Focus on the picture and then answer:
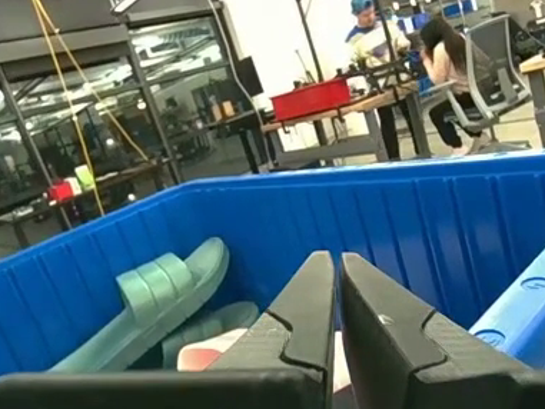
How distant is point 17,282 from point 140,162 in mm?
4655

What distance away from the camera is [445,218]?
336mm

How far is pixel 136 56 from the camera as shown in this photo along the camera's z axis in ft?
16.90

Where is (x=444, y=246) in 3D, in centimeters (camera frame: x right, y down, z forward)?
(13.0, 3.2, 34.6)

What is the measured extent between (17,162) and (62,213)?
0.80m

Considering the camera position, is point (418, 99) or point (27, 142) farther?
point (27, 142)

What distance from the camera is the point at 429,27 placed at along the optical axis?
11.120 ft

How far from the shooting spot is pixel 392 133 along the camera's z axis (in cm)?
361.2

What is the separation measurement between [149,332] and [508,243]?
0.38 metres

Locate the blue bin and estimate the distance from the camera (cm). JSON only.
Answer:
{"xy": [534, 223], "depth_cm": 28.4}

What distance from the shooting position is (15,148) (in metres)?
4.51

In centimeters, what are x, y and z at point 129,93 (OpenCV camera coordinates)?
(-153.4, -120.1, 510.0)

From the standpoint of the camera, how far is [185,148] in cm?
534.9

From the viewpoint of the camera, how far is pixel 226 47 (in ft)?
18.53

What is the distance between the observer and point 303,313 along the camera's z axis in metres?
0.07

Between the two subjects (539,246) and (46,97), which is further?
(46,97)

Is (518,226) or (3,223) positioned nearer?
(518,226)

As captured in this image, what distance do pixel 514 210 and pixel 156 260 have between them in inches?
16.70
